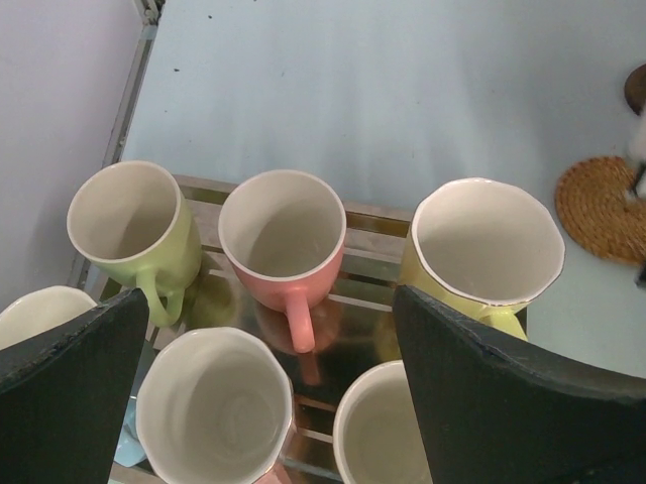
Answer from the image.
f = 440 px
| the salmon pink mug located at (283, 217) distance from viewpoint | 0.327 m |
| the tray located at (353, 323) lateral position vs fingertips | right by 0.067 m |
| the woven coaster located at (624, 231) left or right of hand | right |
